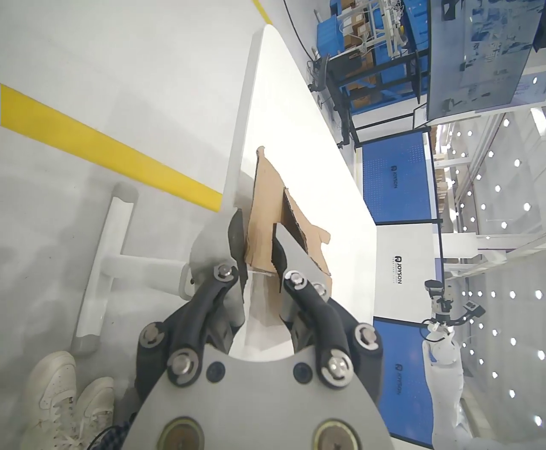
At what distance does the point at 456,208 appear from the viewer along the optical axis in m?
4.270

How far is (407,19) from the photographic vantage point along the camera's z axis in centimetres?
204.7

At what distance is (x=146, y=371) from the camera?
61mm

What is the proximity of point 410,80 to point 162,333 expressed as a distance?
2891 mm

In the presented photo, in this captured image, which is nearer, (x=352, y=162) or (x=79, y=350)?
(x=79, y=350)

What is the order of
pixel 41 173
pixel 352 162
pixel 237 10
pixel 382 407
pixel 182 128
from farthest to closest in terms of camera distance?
pixel 352 162 > pixel 382 407 > pixel 237 10 > pixel 182 128 > pixel 41 173

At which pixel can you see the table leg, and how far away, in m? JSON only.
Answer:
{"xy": [108, 258], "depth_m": 0.539}

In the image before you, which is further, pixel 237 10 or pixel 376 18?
pixel 376 18

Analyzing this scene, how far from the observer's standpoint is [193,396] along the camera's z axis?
0.052m

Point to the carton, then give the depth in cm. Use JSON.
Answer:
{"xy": [267, 213], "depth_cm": 14.9}

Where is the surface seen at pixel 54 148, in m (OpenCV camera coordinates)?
(-0.543, -0.212, 0.497)

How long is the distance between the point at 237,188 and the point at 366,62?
125.62 inches

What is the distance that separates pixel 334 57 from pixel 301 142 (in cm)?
243.2

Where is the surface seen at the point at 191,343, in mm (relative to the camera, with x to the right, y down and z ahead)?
(-22, 36, 64)

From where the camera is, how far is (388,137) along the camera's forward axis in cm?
347.9

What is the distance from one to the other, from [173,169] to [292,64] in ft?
2.122

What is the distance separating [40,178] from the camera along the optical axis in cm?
47.2

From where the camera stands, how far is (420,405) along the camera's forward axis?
2.408m

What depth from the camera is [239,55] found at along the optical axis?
3.729 ft
